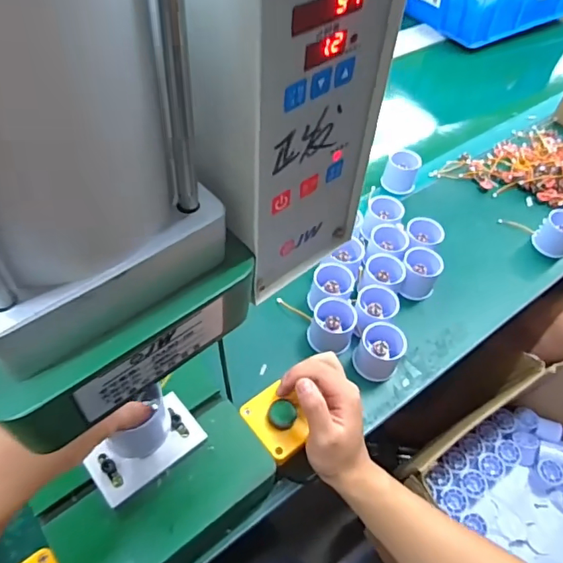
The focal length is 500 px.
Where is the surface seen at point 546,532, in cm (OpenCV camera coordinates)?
(53.0, 50.2, 99.5)

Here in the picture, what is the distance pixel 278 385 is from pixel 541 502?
832 mm

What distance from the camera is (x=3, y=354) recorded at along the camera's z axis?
18.9 cm

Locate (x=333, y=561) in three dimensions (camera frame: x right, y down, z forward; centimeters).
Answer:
(11.5, 61.7, 109.9)

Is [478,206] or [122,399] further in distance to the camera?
[478,206]

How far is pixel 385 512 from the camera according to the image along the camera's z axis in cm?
47.6

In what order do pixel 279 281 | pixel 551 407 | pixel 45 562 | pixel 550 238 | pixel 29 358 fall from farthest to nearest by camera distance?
pixel 551 407, pixel 550 238, pixel 45 562, pixel 279 281, pixel 29 358

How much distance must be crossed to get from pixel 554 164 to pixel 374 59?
0.733m

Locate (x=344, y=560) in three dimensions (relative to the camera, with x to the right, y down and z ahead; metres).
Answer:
(0.139, 0.615, 1.097)

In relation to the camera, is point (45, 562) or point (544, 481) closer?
point (45, 562)

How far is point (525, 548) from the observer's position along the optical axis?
97.4 centimetres

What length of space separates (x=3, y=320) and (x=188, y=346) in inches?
3.57

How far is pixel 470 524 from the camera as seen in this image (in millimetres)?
976

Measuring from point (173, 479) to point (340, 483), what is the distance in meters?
0.160

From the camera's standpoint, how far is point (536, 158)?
0.849 m

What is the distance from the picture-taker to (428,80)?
131.3 centimetres

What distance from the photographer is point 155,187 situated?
20.8cm

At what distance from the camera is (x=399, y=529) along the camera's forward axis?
472 millimetres

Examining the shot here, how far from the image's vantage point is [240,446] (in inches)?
18.77

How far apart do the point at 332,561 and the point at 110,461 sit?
2.757 feet

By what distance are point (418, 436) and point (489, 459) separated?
175mm

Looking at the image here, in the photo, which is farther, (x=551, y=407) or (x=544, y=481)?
(x=551, y=407)

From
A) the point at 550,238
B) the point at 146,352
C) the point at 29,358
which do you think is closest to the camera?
the point at 29,358
